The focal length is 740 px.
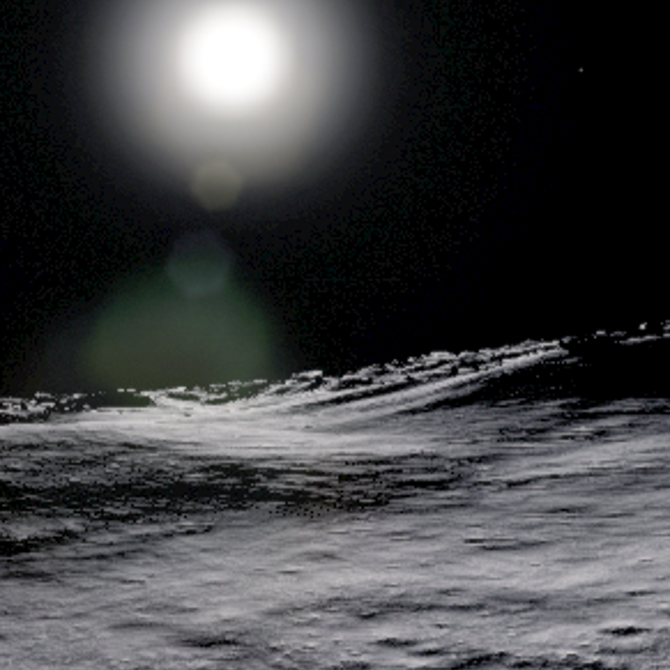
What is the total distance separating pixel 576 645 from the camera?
32.0 feet

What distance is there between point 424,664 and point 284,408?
145 ft

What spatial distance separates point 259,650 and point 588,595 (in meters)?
4.56

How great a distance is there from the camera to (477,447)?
24.8 meters

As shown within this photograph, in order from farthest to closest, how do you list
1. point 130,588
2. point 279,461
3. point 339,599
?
point 279,461 → point 130,588 → point 339,599

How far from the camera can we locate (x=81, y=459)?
24688 millimetres

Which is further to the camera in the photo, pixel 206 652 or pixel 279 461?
pixel 279 461

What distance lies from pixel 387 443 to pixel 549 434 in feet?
17.0

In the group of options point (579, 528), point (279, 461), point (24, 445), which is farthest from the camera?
point (24, 445)

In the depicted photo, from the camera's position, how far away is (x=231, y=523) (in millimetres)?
17516

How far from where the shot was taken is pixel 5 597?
44.0 feet

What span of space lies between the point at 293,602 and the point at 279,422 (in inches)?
1001

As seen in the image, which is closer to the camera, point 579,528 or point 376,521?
point 579,528

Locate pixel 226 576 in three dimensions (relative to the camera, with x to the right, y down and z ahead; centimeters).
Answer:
(-204, 423, 1370)

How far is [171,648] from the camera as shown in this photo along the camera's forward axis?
34.9 feet

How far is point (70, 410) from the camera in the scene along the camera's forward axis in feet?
172

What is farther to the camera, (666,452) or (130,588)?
(666,452)

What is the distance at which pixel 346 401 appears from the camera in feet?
170

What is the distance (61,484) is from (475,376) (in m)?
25.4

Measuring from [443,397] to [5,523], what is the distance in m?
23.8

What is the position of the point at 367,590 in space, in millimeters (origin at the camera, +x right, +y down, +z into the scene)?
(351, 3898, 12433)

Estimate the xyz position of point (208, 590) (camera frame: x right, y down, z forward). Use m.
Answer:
(-2.25, 4.26, 13.01)

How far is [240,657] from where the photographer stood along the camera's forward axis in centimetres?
1017
